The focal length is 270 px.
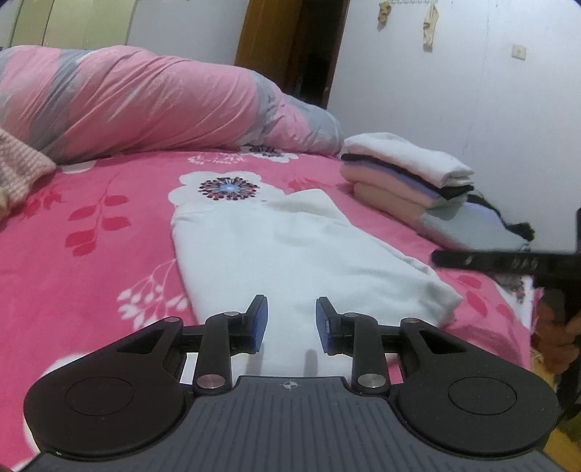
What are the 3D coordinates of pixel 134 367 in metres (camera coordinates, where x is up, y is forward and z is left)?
(-0.035, 0.061, 0.044)

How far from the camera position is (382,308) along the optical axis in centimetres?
21.7

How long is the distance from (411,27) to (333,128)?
43.51 inches

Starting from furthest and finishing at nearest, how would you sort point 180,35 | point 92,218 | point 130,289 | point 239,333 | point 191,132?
point 180,35 > point 191,132 > point 92,218 > point 130,289 > point 239,333

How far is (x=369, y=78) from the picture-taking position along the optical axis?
64.33 inches

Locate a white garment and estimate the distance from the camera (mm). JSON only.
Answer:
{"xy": [275, 247], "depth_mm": 290}

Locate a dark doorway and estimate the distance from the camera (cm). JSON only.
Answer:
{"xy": [317, 51], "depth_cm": 210.4}

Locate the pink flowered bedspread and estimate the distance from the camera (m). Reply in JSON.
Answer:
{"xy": [90, 236], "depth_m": 0.298}

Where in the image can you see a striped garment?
(18,171)

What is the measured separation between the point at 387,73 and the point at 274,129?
3.857ft

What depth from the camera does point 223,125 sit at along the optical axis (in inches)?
28.35

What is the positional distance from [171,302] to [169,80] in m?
0.581

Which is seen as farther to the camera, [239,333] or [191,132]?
[191,132]

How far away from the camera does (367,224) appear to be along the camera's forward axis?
506mm

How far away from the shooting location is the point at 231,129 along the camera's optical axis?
75.0cm

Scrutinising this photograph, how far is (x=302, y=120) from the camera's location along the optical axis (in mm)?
985

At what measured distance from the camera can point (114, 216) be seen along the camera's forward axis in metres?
0.358

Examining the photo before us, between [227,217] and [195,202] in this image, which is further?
[195,202]

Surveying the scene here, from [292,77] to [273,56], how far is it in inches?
14.27

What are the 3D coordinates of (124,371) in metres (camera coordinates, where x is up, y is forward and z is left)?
(-0.036, 0.058, 0.046)

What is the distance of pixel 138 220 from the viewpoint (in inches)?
14.27
